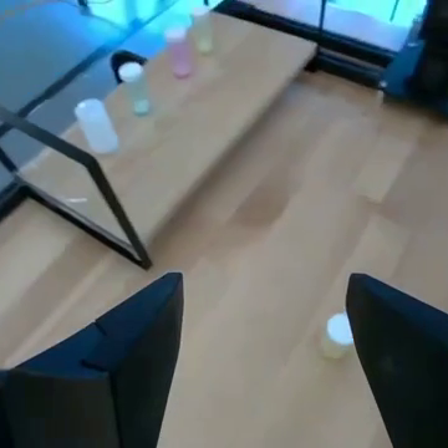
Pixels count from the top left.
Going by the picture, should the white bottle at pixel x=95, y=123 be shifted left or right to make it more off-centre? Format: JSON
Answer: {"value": "left"}
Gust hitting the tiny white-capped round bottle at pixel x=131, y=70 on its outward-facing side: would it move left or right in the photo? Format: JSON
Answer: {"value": "right"}
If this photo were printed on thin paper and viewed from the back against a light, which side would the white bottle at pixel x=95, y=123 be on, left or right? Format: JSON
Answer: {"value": "right"}
